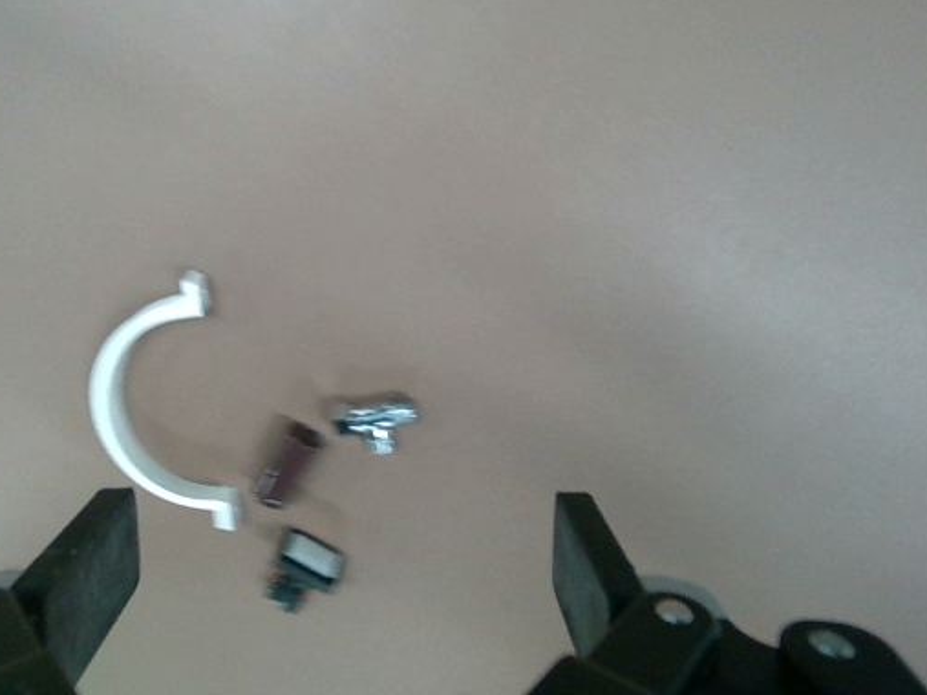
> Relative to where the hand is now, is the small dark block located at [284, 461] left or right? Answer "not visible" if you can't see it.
left
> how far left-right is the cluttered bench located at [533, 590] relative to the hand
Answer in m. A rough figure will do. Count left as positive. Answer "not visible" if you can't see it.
not visible
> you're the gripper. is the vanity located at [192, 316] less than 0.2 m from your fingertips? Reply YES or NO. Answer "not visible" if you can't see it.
not visible
